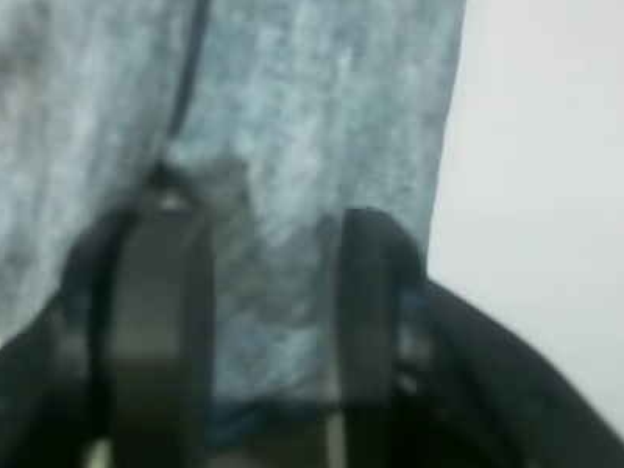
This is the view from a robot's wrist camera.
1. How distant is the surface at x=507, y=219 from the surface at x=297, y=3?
4.3cm.
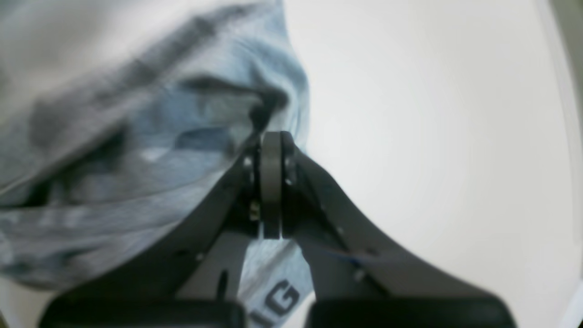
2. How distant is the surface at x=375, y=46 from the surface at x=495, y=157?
20.8cm.
